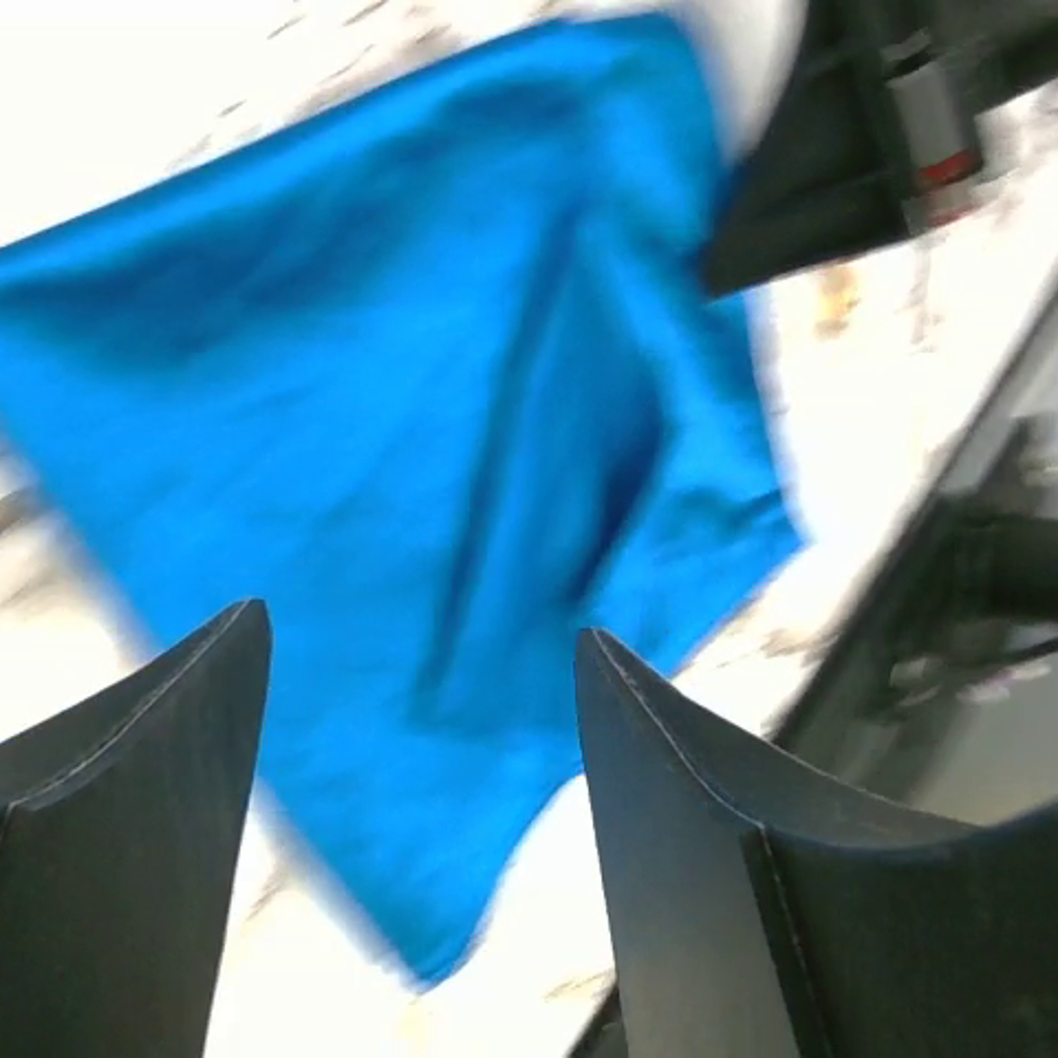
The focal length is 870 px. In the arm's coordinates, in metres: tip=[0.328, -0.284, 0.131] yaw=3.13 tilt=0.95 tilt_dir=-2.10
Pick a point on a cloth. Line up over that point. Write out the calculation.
Cloth: at (395, 375)
Where the gripper would land: (208, 577)
Error right in the image: about 0.059 m
Error up in the image: about 0.059 m
Image right, in the arm's axes = (cos(yaw), sin(yaw)) = (cos(3.13), sin(3.13)) = (-1.000, 0.012)
Image up, in the arm's axes = (-sin(yaw), cos(yaw)) = (-0.012, -1.000)
Move = error right * image right + error up * image up = 0.059 * (-1.000, 0.012) + 0.059 * (-0.012, -1.000) = (-0.060, -0.058) m
Target = tip + move = (0.328, -0.284) + (-0.060, -0.058) = (0.268, -0.342) m
Distance to move = sqrt((-0.060)^2 + (-0.058)^2) = 0.083 m
Lined up before the move (within 0.02 m)? 0.083 >= 0.02, so no
